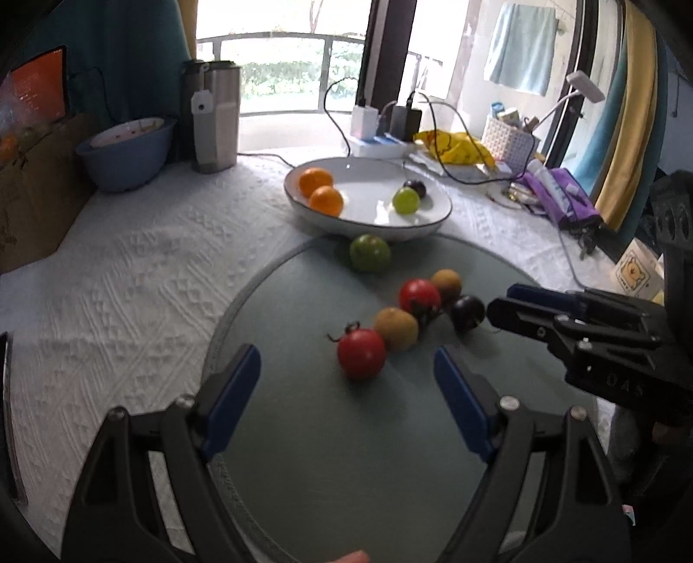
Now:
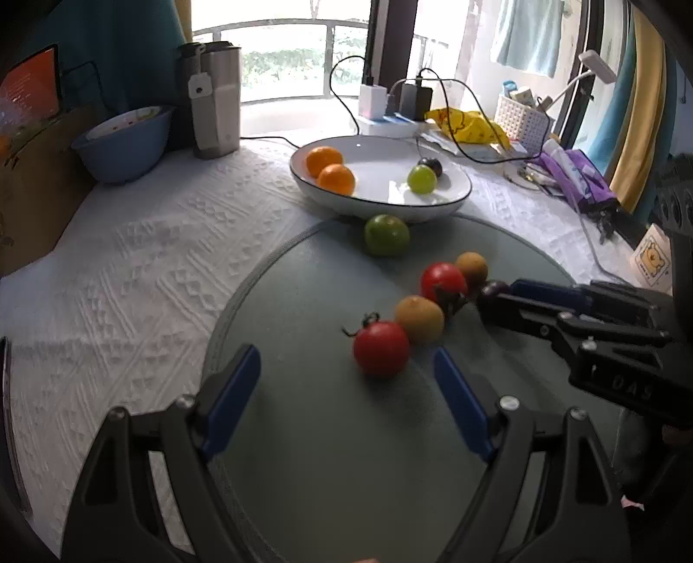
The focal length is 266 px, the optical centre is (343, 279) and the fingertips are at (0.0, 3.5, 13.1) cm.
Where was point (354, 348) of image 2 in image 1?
[338, 352]
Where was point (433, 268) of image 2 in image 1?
[411, 283]
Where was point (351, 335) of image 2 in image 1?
[335, 341]
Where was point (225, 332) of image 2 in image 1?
[224, 337]
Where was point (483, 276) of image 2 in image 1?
[457, 291]
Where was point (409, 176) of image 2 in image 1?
[394, 197]
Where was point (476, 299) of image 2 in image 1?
[450, 311]
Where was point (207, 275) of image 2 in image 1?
[207, 284]
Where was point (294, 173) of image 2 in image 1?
[288, 192]
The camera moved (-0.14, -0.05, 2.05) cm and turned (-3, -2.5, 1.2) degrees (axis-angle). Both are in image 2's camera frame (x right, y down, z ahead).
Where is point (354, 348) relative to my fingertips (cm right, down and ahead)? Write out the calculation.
Same point in image 1: (338, 352)
Lens distortion: too large to triangulate
Estimated depth ≈ 12.1 cm
Right of the camera = (x − centre x) × depth ÷ focal length = (354 − 343) × 12.1 ÷ 266 = 0.5 cm
Down from the camera = (y − centre y) × depth ÷ focal length = (348 − 279) × 12.1 ÷ 266 = 3.1 cm
Offset = (right, down, depth) − fingertips = (0.5, 3.1, 12.1) − (0.0, 3.5, 13.1) = (0.5, -0.4, -1.0) cm
Between the fingers? yes
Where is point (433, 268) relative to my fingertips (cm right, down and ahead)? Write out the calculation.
Same point in image 1: (411, 283)
Lens distortion: too large to triangulate
Estimated depth ≈ 15.1 cm
Right of the camera ≈ 5.3 cm
Down from the camera ≈ -0.7 cm
Offset = (right, down, depth) − fingertips = (5.3, -0.7, 15.1) − (0.0, 3.5, 13.1) = (5.3, -4.2, 2.0) cm
Between the fingers? no
